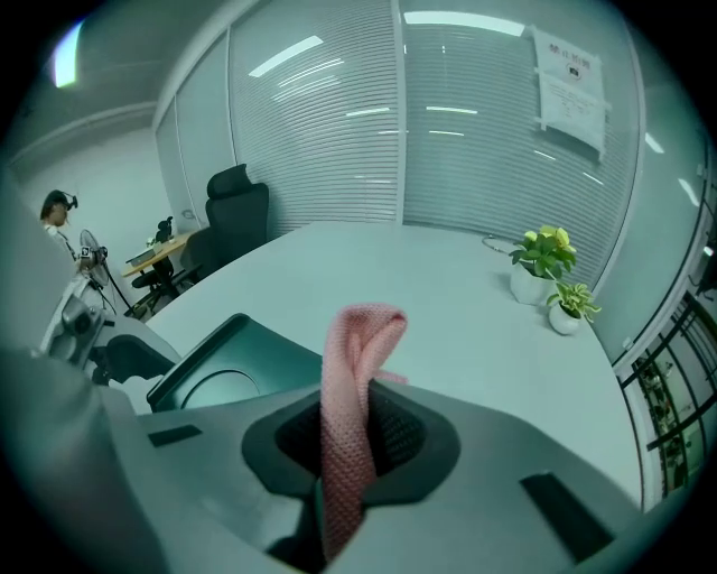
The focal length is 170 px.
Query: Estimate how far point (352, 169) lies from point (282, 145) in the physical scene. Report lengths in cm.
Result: 43.0 centimeters
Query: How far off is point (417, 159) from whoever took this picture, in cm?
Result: 53.4 centimeters
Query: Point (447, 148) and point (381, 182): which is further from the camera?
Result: Point (381, 182)
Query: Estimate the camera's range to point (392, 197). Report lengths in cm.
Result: 65.3 centimeters
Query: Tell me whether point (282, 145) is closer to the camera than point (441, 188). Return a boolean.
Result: False
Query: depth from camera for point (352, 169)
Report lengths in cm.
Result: 64.3 centimeters
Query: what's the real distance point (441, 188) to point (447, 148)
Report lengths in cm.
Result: 15.5 centimeters
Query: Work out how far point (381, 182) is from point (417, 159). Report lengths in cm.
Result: 17.0 centimeters
